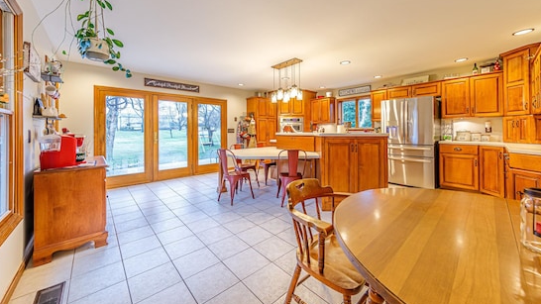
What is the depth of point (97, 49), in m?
1.883
